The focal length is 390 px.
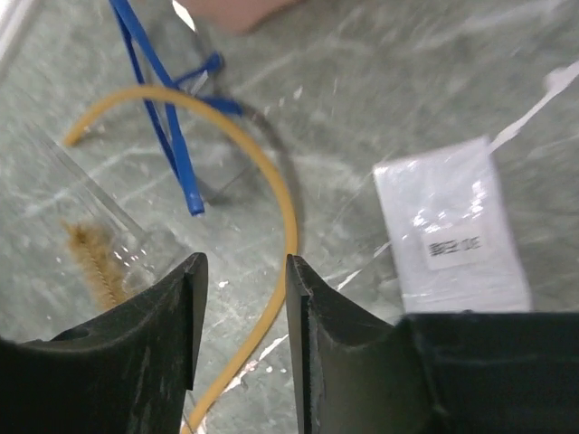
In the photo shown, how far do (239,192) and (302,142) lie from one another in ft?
0.163

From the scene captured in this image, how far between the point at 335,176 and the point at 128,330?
17.2 centimetres

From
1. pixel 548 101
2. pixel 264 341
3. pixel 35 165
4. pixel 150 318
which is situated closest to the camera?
pixel 150 318

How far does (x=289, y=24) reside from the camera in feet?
0.785

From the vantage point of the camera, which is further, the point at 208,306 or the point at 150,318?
the point at 208,306

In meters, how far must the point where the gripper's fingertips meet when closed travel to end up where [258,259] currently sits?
0.093

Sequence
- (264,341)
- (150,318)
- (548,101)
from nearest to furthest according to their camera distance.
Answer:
(150,318)
(548,101)
(264,341)

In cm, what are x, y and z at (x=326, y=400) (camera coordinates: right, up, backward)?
(0.6, -3.0, -6.4)

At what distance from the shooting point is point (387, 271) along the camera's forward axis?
8.80 inches

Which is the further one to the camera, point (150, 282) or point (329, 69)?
point (150, 282)

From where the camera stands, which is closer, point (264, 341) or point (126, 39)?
point (264, 341)

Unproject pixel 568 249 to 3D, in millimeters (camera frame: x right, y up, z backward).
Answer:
(138, -16, -203)

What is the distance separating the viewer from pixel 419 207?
0.715 ft

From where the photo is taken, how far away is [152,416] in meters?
0.078

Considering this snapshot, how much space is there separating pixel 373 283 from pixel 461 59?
0.131 metres

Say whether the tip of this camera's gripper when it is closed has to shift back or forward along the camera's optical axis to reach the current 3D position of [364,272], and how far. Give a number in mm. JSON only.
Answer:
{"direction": "forward", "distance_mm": 78}

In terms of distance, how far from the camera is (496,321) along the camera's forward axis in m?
0.036

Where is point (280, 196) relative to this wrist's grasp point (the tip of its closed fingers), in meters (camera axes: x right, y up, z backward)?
(0.011, 0.030, -0.077)

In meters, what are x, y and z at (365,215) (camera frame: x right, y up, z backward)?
(0.043, 0.001, -0.227)

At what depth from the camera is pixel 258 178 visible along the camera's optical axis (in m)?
0.243

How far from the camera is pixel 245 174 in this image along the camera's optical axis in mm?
244

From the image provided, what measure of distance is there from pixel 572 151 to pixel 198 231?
0.209m

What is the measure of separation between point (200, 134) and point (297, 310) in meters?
0.179

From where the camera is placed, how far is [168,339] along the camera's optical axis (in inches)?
3.64

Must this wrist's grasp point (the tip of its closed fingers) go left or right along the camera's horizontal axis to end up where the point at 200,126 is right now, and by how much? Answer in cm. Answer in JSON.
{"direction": "left", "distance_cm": 4.2}

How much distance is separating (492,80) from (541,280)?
10.6 centimetres

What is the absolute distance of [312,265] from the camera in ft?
0.766
